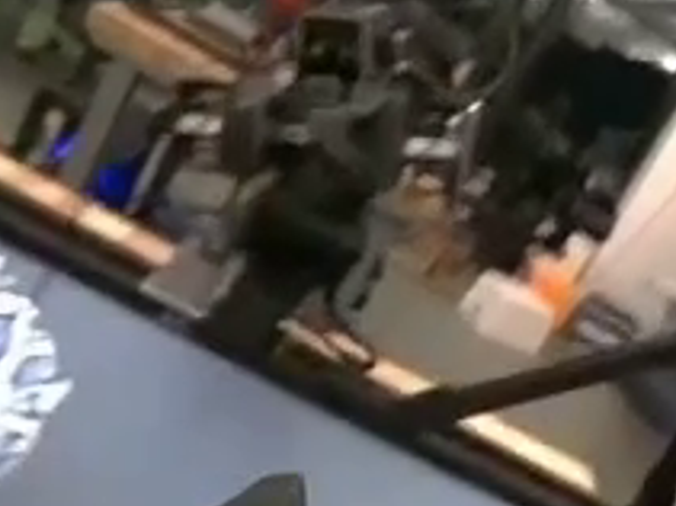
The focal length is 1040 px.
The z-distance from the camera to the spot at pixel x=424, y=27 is 27.6 in.
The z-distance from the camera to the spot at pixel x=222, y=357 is 32.5 in.
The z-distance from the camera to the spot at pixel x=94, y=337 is 29.5 in.
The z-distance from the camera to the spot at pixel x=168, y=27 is 98.5 in.
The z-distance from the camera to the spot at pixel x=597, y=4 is 178.3 in.
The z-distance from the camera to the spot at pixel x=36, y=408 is 15.3 in.
